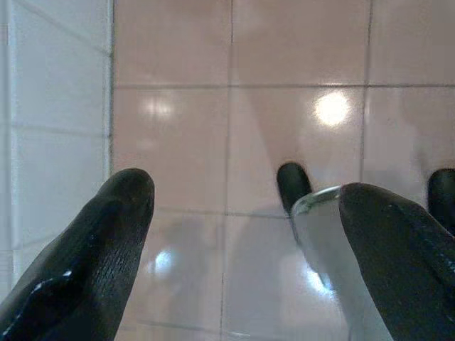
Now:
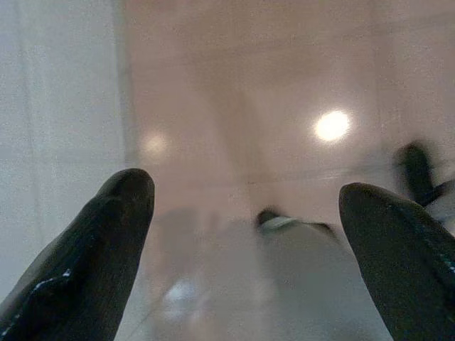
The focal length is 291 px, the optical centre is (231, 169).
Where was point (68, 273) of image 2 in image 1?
on the gripper
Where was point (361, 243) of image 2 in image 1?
on the gripper
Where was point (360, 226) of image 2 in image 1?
on the gripper
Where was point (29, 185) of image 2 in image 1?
out of view
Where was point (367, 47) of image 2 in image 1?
out of view
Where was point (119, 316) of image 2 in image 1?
on the gripper
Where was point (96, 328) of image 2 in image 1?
on the gripper
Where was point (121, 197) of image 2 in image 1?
on the gripper
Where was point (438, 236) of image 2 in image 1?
on the gripper
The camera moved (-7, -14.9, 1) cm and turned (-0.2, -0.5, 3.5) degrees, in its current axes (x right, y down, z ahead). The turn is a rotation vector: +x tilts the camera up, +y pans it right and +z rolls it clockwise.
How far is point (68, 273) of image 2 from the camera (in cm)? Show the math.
Match in image 1: it moves with the camera, so can't triangulate
Estimated depth ≈ 5.7 cm
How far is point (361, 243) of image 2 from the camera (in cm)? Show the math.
Match in image 1: it moves with the camera, so can't triangulate
Estimated depth ≈ 9.0 cm
